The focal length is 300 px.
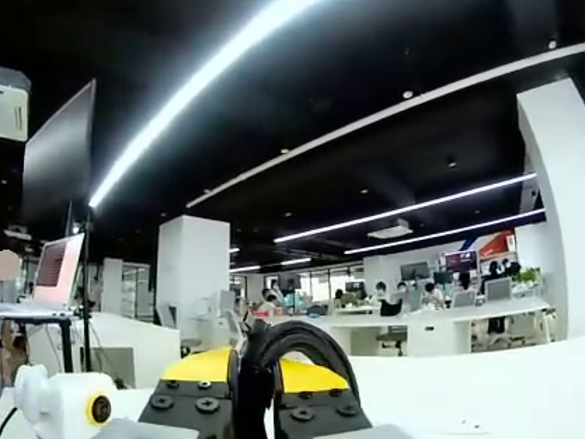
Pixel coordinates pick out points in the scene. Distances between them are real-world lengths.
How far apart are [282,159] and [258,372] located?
11.588 ft

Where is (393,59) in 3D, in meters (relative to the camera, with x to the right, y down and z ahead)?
(0.893, -1.347, 2.158)

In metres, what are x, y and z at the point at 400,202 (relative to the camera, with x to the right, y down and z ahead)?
(1.849, -0.291, 4.833)

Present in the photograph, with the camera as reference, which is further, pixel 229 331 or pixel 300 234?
pixel 300 234

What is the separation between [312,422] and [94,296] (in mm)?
5825

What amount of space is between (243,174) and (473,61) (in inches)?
123.08

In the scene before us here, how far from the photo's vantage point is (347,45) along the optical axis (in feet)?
6.776

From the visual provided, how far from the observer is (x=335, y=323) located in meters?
2.931

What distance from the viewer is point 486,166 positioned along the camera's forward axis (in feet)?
11.759

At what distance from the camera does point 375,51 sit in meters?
2.099

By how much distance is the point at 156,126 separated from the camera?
2582 millimetres

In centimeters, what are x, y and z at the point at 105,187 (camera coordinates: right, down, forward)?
(-278.7, -51.1, 381.9)

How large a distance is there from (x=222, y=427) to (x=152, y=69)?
273.4 centimetres

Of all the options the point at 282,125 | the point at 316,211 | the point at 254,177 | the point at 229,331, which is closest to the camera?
the point at 282,125

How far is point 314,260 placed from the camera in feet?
17.279

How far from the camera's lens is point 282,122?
3020mm

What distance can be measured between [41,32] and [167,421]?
9.437 ft

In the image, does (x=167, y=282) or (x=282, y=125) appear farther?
(x=167, y=282)

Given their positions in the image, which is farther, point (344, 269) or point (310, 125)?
point (344, 269)

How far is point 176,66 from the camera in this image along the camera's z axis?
7.033 feet

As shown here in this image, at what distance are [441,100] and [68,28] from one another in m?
3.430

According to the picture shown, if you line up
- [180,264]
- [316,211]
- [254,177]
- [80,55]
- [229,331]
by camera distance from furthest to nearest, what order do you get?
[316,211] > [180,264] > [254,177] > [229,331] > [80,55]

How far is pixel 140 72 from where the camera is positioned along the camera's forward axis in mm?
2120
